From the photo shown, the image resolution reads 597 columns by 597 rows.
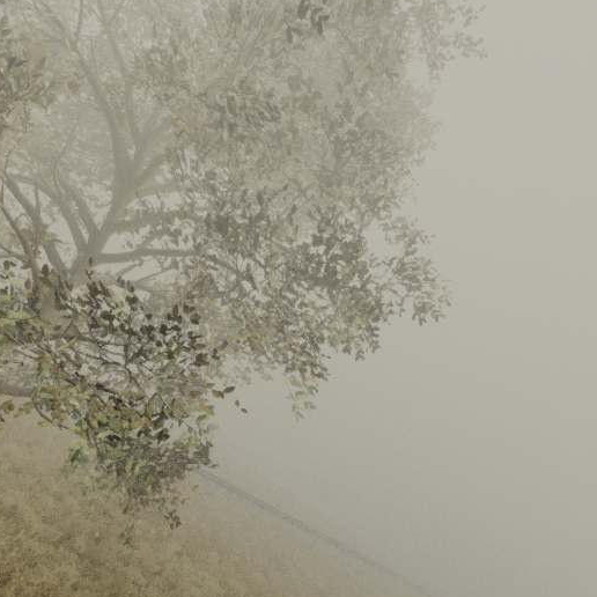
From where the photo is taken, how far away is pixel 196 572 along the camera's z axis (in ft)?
39.5

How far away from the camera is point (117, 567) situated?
9195mm

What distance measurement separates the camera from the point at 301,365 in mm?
7373

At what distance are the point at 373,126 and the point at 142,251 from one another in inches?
257

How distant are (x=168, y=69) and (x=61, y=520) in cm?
1181

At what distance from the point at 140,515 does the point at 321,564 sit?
49.4 ft

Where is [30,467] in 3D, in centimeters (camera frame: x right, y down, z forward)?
(-870, 553, 1181)

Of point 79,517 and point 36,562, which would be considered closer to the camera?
point 36,562

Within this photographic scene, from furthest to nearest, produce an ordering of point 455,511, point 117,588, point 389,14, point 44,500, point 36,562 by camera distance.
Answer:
point 455,511
point 44,500
point 117,588
point 36,562
point 389,14

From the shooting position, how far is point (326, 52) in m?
9.33

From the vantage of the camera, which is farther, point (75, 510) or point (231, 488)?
point (231, 488)

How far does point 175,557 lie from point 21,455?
6.29 metres

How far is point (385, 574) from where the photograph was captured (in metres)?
31.6

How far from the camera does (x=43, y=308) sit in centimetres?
893

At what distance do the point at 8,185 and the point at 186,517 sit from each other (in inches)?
616

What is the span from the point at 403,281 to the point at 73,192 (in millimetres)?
8928

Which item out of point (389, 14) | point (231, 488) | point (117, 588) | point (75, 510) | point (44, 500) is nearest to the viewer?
point (389, 14)

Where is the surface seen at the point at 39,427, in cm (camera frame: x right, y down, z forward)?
(-1140, 572, 1612)

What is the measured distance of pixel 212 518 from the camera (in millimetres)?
18399

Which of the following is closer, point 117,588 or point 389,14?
point 389,14

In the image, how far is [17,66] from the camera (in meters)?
4.92

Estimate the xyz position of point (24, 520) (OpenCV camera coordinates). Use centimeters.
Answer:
(-670, 544, 883)
